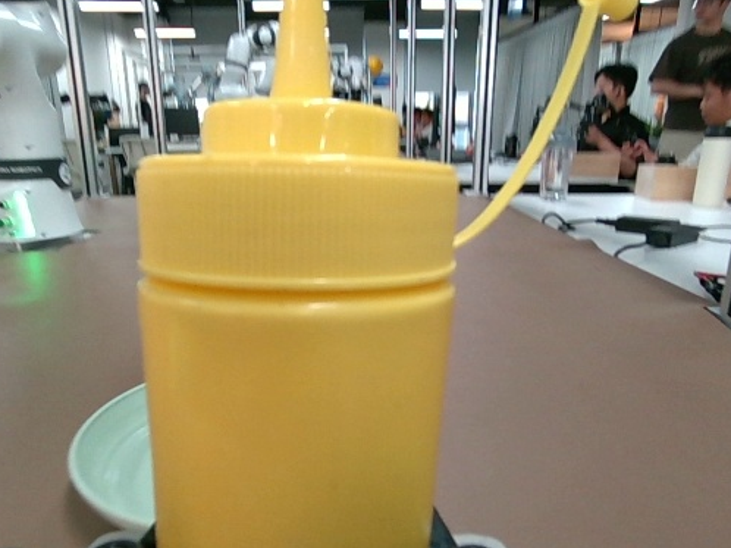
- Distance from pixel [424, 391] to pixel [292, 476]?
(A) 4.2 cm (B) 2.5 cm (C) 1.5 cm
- B
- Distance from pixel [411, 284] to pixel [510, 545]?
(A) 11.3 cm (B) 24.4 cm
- B
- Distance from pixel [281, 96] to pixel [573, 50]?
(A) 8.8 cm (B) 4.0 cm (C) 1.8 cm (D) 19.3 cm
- A
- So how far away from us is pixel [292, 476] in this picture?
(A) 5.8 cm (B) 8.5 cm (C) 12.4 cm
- B
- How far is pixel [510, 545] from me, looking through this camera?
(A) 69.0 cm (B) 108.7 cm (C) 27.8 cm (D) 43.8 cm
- C
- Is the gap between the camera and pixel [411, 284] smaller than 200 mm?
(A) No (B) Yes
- B
